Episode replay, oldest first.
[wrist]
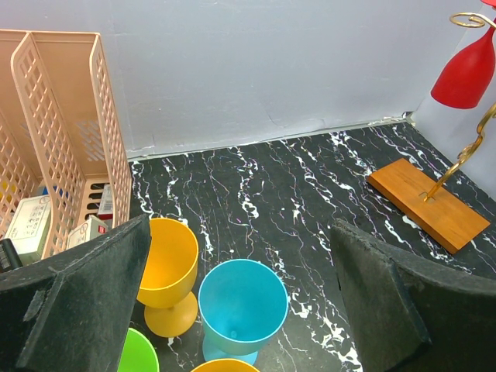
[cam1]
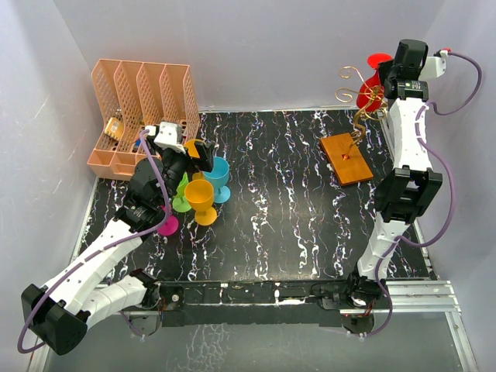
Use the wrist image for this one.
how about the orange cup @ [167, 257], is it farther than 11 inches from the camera yes
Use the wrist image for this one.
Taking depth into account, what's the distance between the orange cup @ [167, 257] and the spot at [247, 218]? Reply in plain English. That's roughly 8.3 inches.
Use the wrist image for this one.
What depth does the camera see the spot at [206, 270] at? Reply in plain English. Approximately 18.9 inches.
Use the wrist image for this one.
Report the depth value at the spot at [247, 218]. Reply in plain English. The spot at [247, 218] sits about 21.9 inches away.
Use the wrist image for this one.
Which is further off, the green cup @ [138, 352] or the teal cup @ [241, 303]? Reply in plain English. the teal cup
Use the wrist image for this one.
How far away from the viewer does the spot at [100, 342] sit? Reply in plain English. Around 3.9 inches.
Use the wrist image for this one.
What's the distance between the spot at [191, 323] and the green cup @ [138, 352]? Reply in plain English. It's about 6.5 inches.
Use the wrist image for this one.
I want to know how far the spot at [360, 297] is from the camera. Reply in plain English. The depth is 4.3 inches.
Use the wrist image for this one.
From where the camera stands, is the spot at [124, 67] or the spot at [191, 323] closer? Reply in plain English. Should be the spot at [191, 323].
